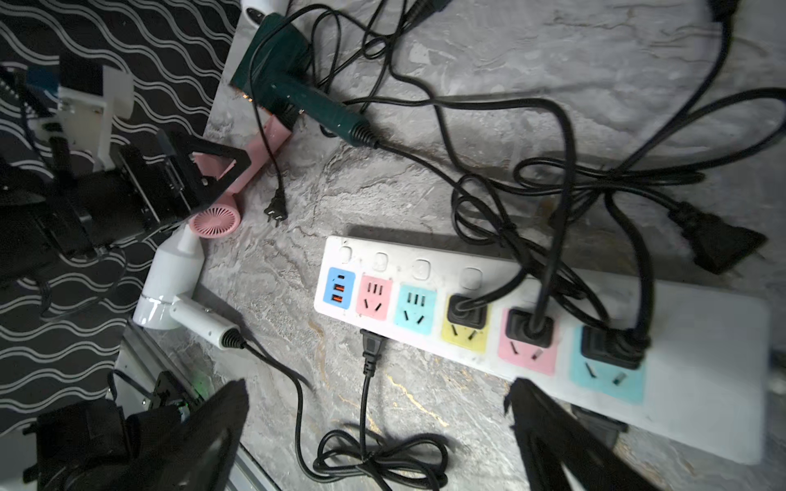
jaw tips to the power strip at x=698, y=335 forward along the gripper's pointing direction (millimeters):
49
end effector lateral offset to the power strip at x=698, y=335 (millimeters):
right: 169
